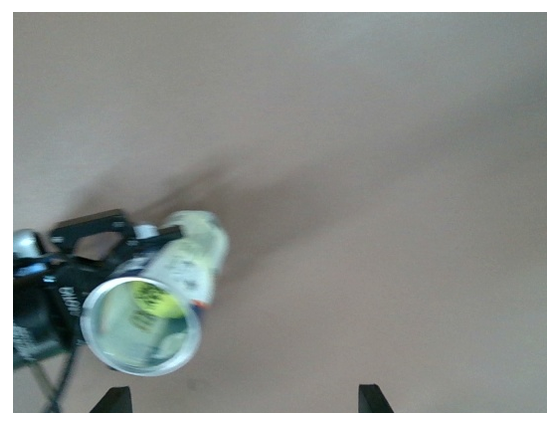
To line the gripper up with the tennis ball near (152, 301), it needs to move 8.4 cm to the left.
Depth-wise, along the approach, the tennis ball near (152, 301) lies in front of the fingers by 15.3 cm.
